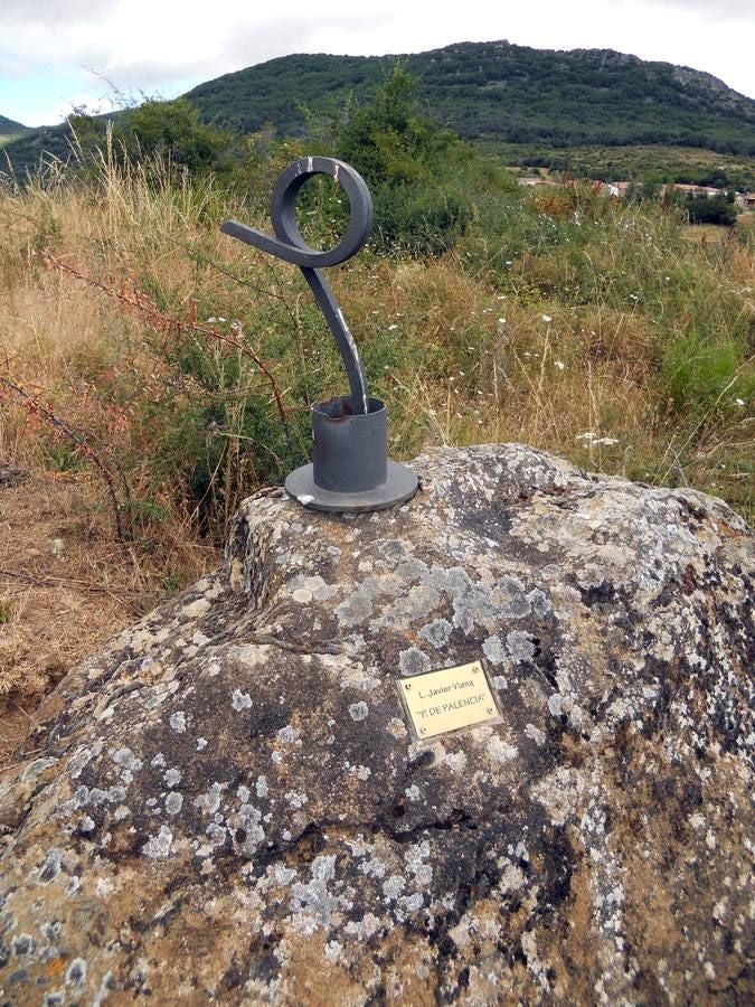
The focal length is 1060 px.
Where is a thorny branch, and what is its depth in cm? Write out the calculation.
Position in the image: (176, 327)
Edges: (46, 251), (281, 394)
Apparent span = √((281 - 46)² + (394 - 251)²) = 275 px
Actual span ≈ 47.8 cm
Depth = focal length × actual span / apparent span = 1060 × 47.8 / 275 = 184.2 cm
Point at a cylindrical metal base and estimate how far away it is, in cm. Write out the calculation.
Position in the image: (350, 461)
Edges: (332, 398), (364, 510)
Apparent span = √((364 - 332)² + (510 - 398)²) = 116 px
Actual span ≈ 12.9 cm
Depth = focal length × actual span / apparent span = 1060 × 12.9 / 116 = 117.9 cm
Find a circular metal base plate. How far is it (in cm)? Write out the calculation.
Position in the image: (352, 501)
Edges: (288, 492), (416, 489)
Apparent span = √((416 - 288)² + (492 - 489)²) = 128 px
Actual span ≈ 14.4 cm
Depth = focal length × actual span / apparent span = 1060 × 14.4 / 128 = 119.2 cm
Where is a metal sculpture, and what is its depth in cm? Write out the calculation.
Position in the image: (345, 415)
Edges: (301, 160), (361, 509)
Apparent span = √((361 - 301)² + (509 - 160)²) = 354 px
Actual span ≈ 38.9 cm
Depth = focal length × actual span / apparent span = 1060 × 38.9 / 354 = 116.5 cm
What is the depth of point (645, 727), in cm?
102.7
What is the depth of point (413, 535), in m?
1.137
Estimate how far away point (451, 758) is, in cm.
97.9
